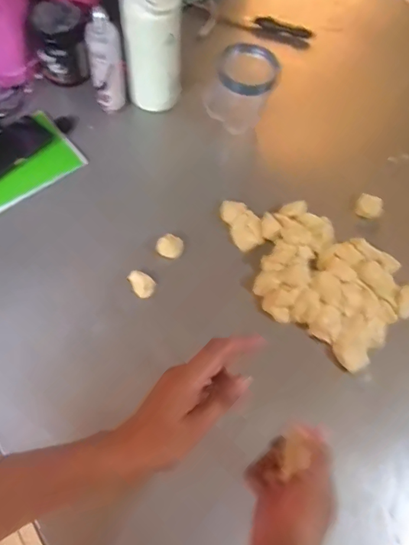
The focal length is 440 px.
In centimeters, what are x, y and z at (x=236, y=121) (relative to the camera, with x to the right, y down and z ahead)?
(5.8, -27.6, 82.4)

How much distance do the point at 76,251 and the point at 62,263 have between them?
37 mm

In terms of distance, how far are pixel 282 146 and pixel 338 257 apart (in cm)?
31.1

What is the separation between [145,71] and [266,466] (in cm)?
65.6

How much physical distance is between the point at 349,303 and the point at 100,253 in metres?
0.51

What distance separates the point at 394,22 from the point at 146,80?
2.074 feet

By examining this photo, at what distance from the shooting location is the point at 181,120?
34.45 inches

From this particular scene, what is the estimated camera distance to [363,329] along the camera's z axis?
69.8 centimetres

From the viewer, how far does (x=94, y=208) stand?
89.2 centimetres

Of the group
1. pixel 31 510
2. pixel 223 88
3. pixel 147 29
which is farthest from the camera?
pixel 223 88

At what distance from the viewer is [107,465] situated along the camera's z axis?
378mm

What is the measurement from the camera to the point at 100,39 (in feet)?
2.37

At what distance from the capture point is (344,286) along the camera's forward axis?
2.340 feet

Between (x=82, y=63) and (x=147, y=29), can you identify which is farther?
(x=82, y=63)

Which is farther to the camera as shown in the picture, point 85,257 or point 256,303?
point 85,257

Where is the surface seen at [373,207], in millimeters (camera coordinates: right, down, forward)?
(293, -112, 784)

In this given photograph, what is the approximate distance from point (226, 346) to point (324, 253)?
1.250ft

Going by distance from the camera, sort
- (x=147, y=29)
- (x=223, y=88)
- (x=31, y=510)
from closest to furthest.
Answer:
1. (x=31, y=510)
2. (x=147, y=29)
3. (x=223, y=88)

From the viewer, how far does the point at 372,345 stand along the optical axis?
68.8 centimetres

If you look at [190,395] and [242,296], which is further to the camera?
[242,296]

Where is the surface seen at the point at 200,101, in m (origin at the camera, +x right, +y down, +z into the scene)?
(-0.009, -0.330, 0.867)

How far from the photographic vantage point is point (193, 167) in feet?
3.02

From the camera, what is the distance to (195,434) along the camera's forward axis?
379mm
